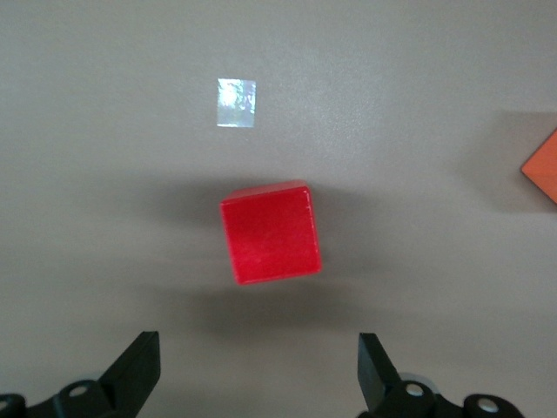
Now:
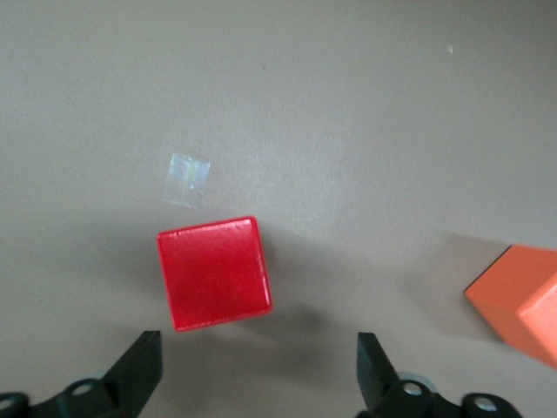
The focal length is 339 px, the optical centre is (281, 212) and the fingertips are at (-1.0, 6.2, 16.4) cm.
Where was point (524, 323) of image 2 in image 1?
out of view
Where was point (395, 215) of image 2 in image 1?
[444, 102]
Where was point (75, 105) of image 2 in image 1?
[118, 47]
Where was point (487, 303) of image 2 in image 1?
[545, 177]
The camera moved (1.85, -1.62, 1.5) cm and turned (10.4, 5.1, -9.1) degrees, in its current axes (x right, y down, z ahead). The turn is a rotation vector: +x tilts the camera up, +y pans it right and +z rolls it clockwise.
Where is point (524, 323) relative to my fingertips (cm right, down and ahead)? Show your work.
Match in image 1: out of view, so can't triangulate
Depth by eye ~ 18.1 cm
Right of the camera ~ 13.2 cm
Down from the camera ~ 6.0 cm
Offset = (right, down, depth) - fingertips = (13.2, 6.0, 18.1) - (-1.0, 6.2, 16.4) = (14.2, -0.2, 1.7) cm
Would closing now pinch that exact spot? no
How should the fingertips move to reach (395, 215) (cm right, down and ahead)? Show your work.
Match in image 1: (444, 102)
Lens distortion: small
Corrected for the turn = (444, 102) rotated by (-10.4, -5.1, 9.1) degrees = (413, 192)
Disparity in y = 192 - 215 = -23 px
Pixels from centre = 192 - 212 = -20 px
Depth = (focal length * move down - pixels from centre * move ahead) / disparity = (339 * (-1.62) - (-20) * 1.5) / (-23) = (-549.18 - (-30)) / (-23) = -519.18 / (-23) = 22.6 cm
Right of the camera = (x - centre x) * depth / focal length = (395 - 281) * 22.6 / 339 = 7.6 cm
Down from the camera = (y - centre y) * depth / focal length = (215 - 212) * 22.6 / 339 = 0.2 cm
Offset = (right, down, depth) - fingertips = (7.6, 0.2, 22.6) - (-1.0, 6.2, 16.4) = (8.6, -6.0, 6.2) cm
Would closing now pinch that exact spot? no
